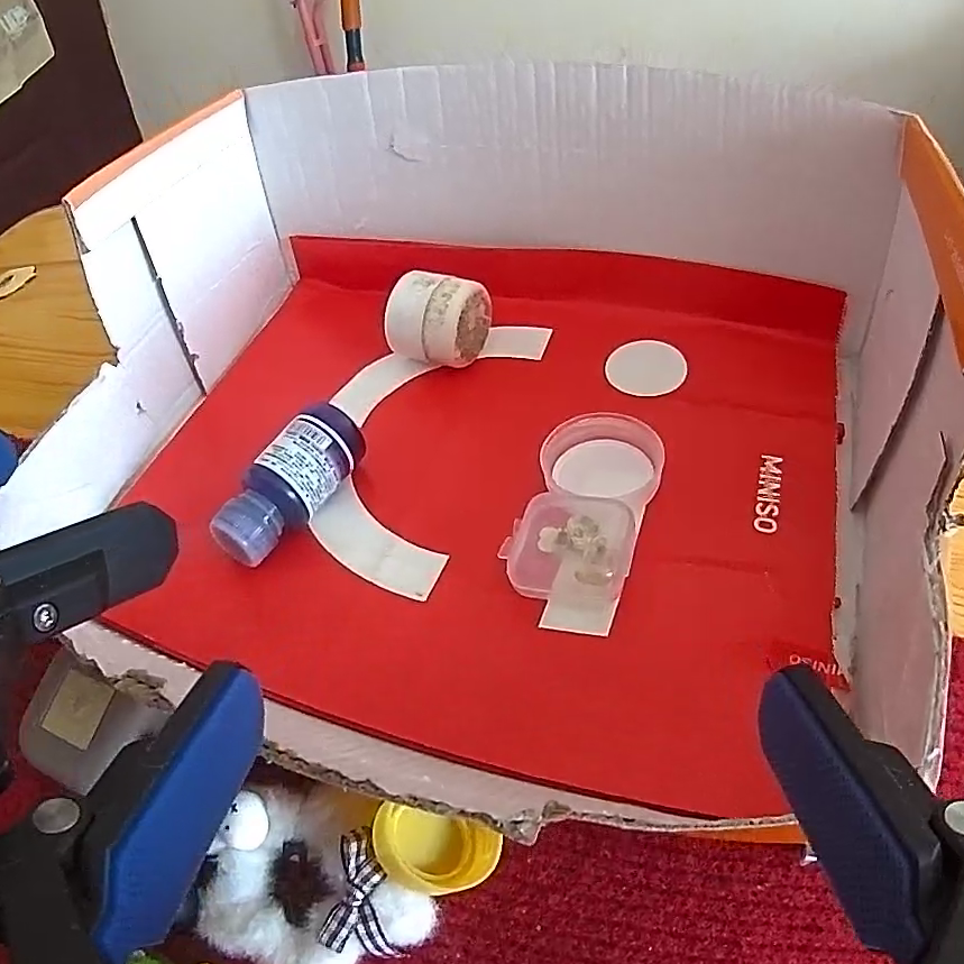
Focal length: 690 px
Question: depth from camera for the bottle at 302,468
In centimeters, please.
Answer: Roughly 21.5cm.

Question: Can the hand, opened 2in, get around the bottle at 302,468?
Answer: Yep.

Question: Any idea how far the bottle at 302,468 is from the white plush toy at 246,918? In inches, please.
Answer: Roughly 5.4in.

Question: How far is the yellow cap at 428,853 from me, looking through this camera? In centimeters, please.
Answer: Roughly 14.9cm.

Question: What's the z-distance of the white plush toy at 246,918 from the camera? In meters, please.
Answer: Roughly 0.138m.

